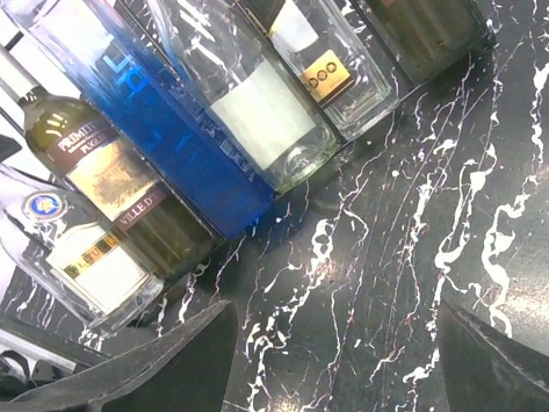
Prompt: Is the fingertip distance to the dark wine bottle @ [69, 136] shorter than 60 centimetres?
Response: yes

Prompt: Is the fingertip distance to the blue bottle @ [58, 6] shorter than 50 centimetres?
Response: yes

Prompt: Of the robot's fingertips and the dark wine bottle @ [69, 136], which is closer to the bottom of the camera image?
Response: the robot's fingertips

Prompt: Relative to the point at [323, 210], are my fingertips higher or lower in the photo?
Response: lower

